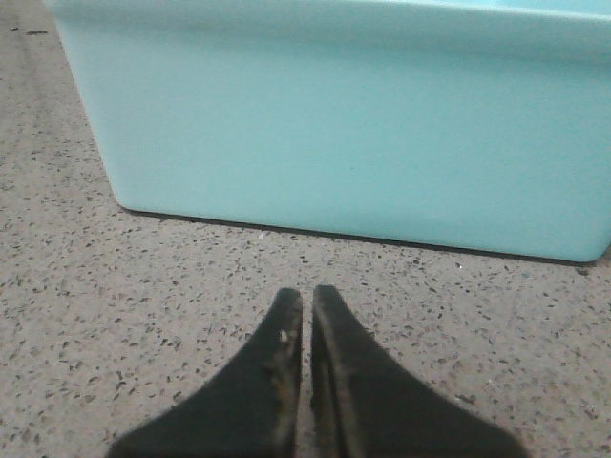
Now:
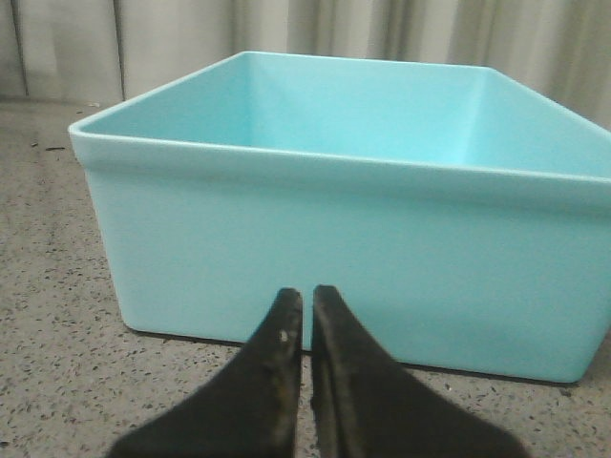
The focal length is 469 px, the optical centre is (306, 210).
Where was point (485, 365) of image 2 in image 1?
[498, 244]
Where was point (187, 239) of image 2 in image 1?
[177, 105]
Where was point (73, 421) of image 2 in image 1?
[68, 294]
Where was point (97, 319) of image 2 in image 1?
[89, 199]
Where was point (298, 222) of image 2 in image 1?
[301, 83]
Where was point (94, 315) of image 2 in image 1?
[85, 195]
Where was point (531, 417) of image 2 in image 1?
[543, 295]
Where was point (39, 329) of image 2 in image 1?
[27, 208]
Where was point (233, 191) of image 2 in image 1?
[226, 43]
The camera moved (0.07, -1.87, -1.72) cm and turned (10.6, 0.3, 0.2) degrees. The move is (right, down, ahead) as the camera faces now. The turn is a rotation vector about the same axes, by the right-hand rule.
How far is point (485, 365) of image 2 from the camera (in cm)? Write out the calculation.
Same point in image 1: (498, 244)
Lens distortion: small
Without the rotation = (498, 244) rotated by (-10.6, -0.3, -0.2) degrees = (501, 333)
Parallax in y = 333 − 365 = -32 px
Pixels from centre = 333 − 210 = 123 px
Depth = (focal length × move down − pixels from centre × move ahead) / parallax = (469 × (-1.87) − 123 × (-1.72)) / (-32) = (-877.03 − (-211.56)) / (-32) = -665.47 / (-32) = 20.8 cm
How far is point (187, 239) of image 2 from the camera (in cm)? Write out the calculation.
Same point in image 1: (177, 105)
Lens distortion: small
Without the rotation = (177, 105) rotated by (-10.6, -0.3, -0.2) degrees = (177, 194)
Parallax in y = 194 − 239 = -45 px
Pixels from centre = 194 − 210 = -16 px
Depth = (focal length × move down − pixels from centre × move ahead) / parallax = (469 × (-1.87) − (-16) × (-1.72)) / (-45) = (-877.03 − 27.52) / (-45) = -904.55 / (-45) = 20.1 cm
